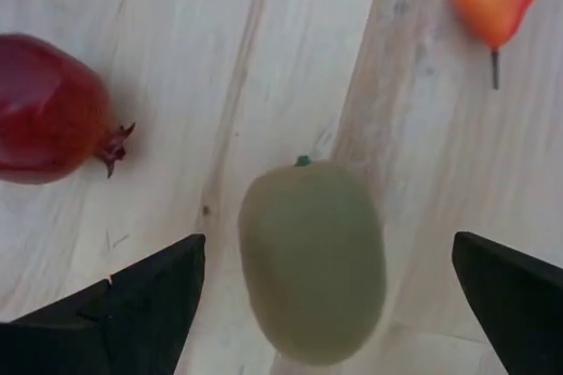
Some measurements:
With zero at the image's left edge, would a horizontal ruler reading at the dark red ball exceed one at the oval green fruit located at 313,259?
no
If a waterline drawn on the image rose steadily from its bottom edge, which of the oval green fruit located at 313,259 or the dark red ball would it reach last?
the dark red ball
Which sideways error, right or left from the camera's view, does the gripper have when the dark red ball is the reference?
right
